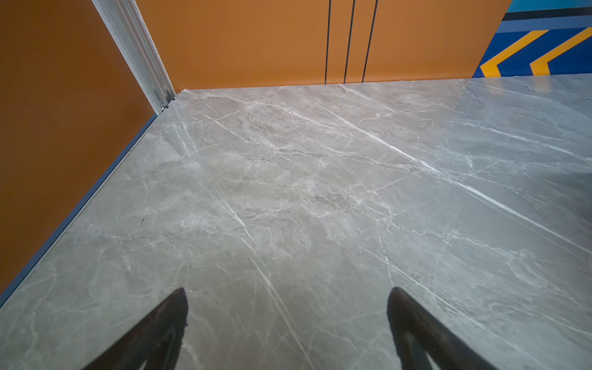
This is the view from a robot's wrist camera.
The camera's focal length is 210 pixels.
point column 341, row 39 range from camera: 0.36 m.
point column 258, row 286 range from camera: 0.17 m.
point column 296, row 86 range from camera: 0.40 m.
